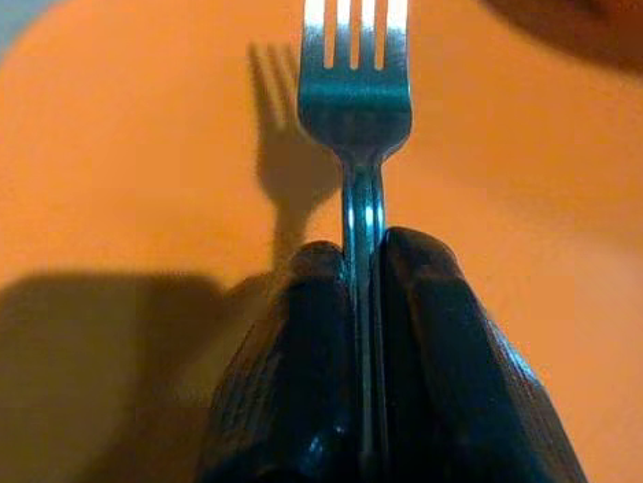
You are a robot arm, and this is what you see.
1. Could you tell me how far apart the silver metal fork at (x=357, y=87) and the surface at (x=639, y=81) really are?
A. 6 cm
B. 10 cm
C. 19 cm
B.
2. What depth does the camera see the silver metal fork at (x=357, y=87) at?
A. 12 cm
B. 6 cm
A.
3. camera-to-surface at (x=132, y=303) minus camera-to-surface at (x=244, y=390)? Round it.
5 cm
